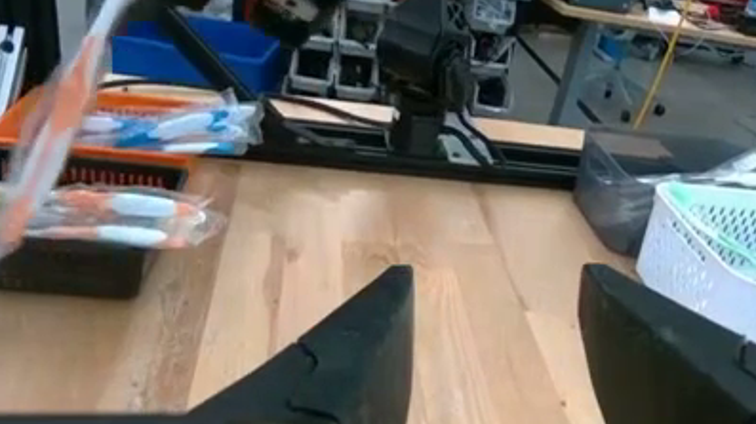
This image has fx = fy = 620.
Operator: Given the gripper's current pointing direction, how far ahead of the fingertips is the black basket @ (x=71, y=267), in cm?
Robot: 25.0 cm.
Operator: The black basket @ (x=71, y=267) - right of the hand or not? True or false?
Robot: False.
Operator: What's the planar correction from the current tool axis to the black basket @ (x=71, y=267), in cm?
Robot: Left by 24.4 cm and down by 13.2 cm.
